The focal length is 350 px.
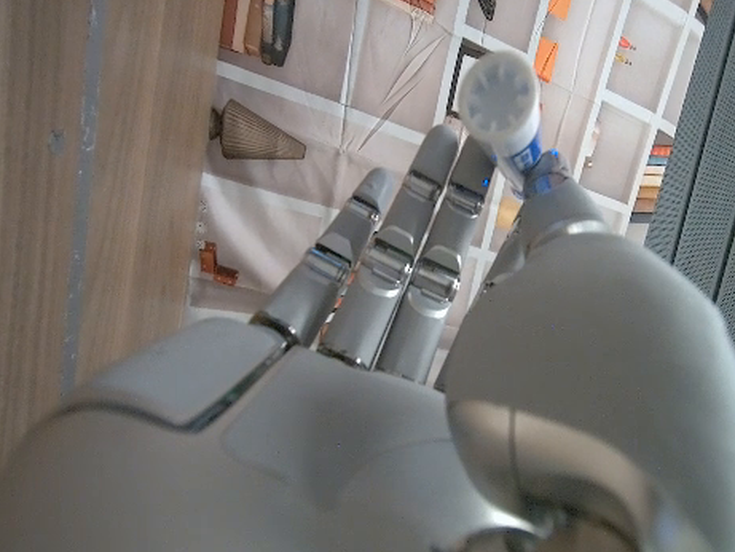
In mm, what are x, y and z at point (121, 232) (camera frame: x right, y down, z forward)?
(-227, -37, 383)

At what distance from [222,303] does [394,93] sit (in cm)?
41.7

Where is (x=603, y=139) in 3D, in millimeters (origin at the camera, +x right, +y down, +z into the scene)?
(467, -249, 642)

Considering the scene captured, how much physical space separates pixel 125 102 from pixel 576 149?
68.0cm

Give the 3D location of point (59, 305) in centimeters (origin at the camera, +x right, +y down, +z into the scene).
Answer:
(-22.9, 2.2, 31.3)

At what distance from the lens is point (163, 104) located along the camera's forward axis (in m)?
0.43

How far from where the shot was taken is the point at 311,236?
61.0 cm

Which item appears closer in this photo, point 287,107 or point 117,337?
point 117,337

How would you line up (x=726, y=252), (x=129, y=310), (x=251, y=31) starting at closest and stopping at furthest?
(x=129, y=310) → (x=251, y=31) → (x=726, y=252)

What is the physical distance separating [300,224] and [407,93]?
264 mm

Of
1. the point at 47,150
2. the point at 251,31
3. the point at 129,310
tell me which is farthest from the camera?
the point at 251,31

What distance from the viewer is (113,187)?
36.0cm

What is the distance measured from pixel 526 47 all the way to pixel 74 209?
0.66 metres

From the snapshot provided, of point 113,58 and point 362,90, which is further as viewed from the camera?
point 362,90

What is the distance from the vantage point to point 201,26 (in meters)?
0.49

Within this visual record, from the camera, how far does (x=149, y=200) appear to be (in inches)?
16.79

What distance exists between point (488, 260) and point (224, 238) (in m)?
0.46

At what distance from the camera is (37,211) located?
27.7 cm

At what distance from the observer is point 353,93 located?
0.58m

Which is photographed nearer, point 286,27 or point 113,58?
point 113,58

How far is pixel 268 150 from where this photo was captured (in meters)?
0.58

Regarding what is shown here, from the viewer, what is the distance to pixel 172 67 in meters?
0.43

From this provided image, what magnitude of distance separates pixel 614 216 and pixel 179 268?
0.79m
